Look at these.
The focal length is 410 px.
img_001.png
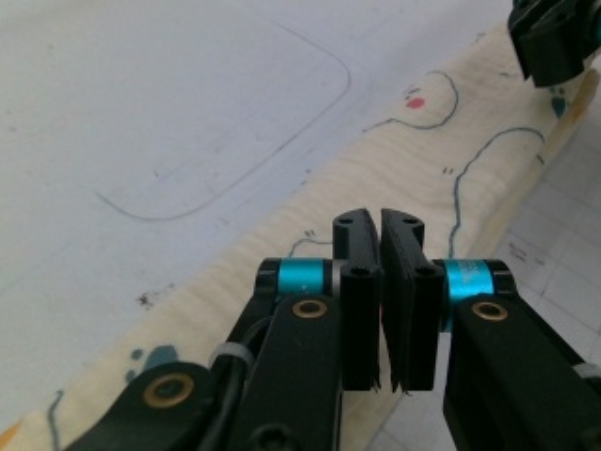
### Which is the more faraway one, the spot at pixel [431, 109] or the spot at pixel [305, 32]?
the spot at pixel [305, 32]

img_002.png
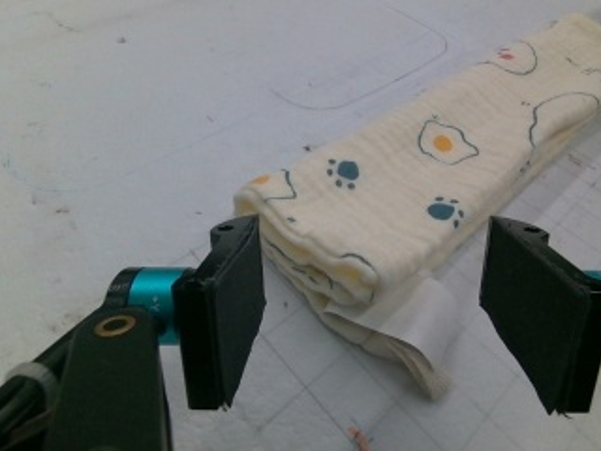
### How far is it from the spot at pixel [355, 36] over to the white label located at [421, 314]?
22.2 cm

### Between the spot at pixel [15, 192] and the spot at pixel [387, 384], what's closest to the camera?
the spot at pixel [387, 384]

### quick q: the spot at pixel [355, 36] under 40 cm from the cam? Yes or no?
yes

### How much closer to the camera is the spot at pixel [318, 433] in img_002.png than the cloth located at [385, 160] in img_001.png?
3.3 cm

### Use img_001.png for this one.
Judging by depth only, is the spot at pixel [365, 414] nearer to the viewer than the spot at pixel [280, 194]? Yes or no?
yes

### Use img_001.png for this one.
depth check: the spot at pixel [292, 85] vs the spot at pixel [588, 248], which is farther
the spot at pixel [292, 85]

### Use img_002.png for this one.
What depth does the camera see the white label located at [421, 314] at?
14.0 cm

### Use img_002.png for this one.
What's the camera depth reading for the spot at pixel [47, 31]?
27.5 cm

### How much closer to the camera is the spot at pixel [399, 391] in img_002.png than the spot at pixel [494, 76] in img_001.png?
5.4 cm

